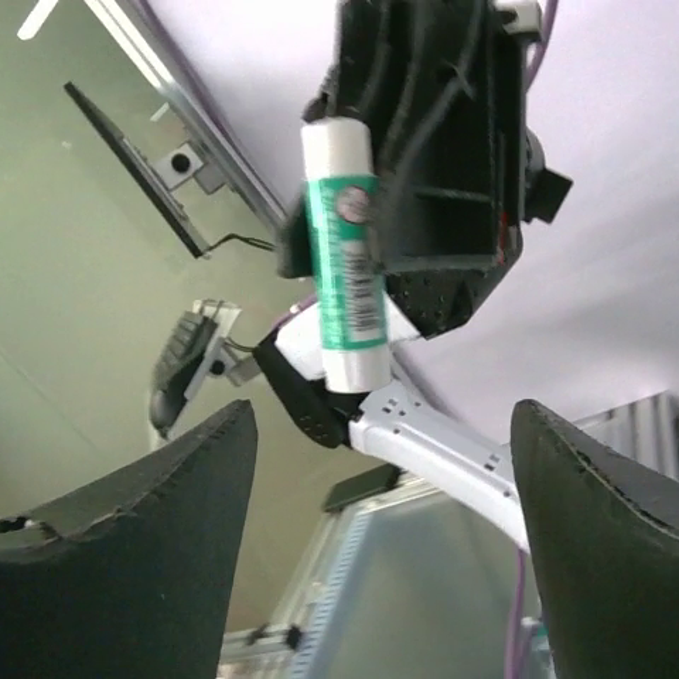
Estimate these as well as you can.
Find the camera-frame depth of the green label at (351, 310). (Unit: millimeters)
163 mm
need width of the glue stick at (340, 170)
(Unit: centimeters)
1.5 cm
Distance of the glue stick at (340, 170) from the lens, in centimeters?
16.2 cm
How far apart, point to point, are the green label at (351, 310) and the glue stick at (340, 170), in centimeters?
3.7 cm
